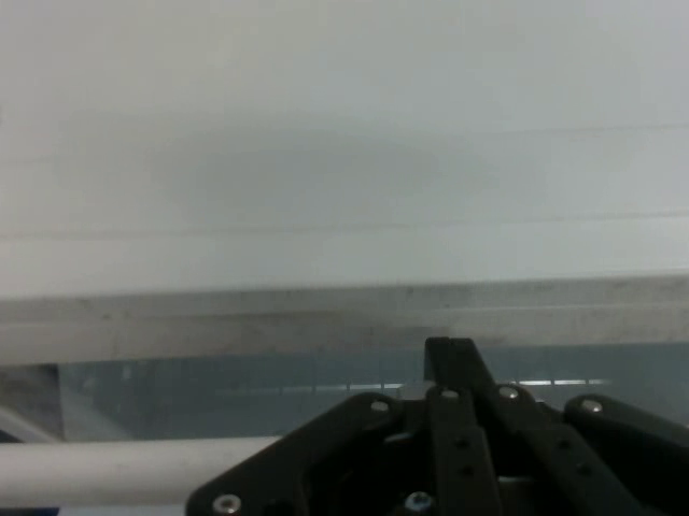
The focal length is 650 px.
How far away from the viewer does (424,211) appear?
0.211m

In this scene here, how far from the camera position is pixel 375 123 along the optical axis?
22.5 cm

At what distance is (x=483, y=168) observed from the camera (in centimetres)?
21.7

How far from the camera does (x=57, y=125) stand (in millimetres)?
226

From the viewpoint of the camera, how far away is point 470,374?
0.148 meters

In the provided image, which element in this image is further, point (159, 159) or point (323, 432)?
point (159, 159)

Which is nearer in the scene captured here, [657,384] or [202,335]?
[202,335]

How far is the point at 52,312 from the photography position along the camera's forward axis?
0.209 meters

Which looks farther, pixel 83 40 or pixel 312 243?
pixel 83 40

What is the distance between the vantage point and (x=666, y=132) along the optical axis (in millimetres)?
219

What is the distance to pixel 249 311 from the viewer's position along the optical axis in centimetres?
21.1

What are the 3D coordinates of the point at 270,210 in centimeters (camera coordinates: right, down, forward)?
(-2.4, -1.5, 21.3)

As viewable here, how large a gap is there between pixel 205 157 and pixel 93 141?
0.039 m

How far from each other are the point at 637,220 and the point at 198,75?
156mm

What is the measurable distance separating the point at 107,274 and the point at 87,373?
174mm

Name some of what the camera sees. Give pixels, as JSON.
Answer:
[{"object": "pale handle bar", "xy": [120, 470]}]

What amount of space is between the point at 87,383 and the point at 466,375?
0.270 m

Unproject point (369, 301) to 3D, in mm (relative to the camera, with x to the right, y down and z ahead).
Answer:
(8, 14, 208)
